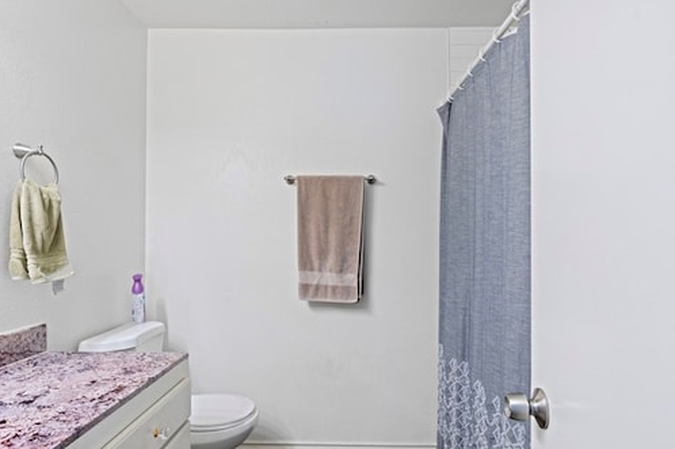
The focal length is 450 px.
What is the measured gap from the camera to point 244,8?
2.24 m

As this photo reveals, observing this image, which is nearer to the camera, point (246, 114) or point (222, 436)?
point (222, 436)

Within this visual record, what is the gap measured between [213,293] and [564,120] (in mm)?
2069

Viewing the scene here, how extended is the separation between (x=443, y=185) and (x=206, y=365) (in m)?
1.55

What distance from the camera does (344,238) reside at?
2.30 m

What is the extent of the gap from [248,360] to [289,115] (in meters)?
1.31

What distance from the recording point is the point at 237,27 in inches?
95.7

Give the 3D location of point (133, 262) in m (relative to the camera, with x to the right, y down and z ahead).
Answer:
(-1.03, 0.19, 2.28)

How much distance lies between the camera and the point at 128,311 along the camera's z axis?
219 cm

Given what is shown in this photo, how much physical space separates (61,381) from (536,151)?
130 cm

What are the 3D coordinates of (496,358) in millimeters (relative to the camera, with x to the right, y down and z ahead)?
(530, 448, 1477)

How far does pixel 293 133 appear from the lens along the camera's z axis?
241cm

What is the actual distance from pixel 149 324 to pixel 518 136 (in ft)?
5.72

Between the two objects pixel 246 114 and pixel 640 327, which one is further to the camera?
pixel 246 114

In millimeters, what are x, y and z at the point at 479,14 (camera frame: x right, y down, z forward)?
(701, -1035, 2260)

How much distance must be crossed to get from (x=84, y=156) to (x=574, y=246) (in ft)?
6.20

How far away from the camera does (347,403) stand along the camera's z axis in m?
2.36

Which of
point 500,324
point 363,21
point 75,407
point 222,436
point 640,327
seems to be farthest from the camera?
point 363,21

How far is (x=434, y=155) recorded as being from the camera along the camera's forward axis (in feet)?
7.82

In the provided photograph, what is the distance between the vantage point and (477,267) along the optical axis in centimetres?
167

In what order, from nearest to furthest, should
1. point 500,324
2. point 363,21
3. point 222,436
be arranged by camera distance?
point 500,324 → point 222,436 → point 363,21

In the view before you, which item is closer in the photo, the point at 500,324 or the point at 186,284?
the point at 500,324

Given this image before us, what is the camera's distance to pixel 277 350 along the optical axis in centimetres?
237
